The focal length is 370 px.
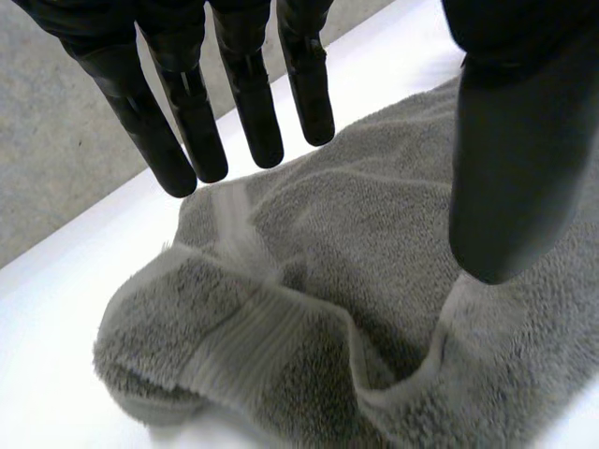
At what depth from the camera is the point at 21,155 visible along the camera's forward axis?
0.610 m

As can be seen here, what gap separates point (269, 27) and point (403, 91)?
39.0cm

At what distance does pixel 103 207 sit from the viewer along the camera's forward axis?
2.155 ft

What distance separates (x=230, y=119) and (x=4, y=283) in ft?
1.559

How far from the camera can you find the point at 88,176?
0.672 m

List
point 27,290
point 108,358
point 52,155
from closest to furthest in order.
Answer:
point 108,358 → point 27,290 → point 52,155

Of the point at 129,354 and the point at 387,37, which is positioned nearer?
the point at 129,354

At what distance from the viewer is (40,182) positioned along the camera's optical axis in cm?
63.6

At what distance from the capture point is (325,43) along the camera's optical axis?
2.776ft

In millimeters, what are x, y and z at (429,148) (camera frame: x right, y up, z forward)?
(106, 66, 302)

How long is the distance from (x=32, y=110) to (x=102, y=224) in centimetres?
22.3

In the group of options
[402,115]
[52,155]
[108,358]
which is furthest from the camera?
[52,155]

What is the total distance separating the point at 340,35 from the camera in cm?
86.0

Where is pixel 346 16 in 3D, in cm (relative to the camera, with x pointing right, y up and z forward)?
(10.9, 49.9, 86.1)

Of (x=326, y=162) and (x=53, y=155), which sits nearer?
(x=326, y=162)

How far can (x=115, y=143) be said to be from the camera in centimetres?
68.0

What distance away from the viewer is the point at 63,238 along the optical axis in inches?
24.46

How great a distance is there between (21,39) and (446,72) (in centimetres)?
65.2

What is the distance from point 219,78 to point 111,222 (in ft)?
1.193

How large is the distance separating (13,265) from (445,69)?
0.762 m

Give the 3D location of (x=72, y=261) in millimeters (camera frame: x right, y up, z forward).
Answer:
(-330, -49, 528)

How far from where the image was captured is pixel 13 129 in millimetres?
596
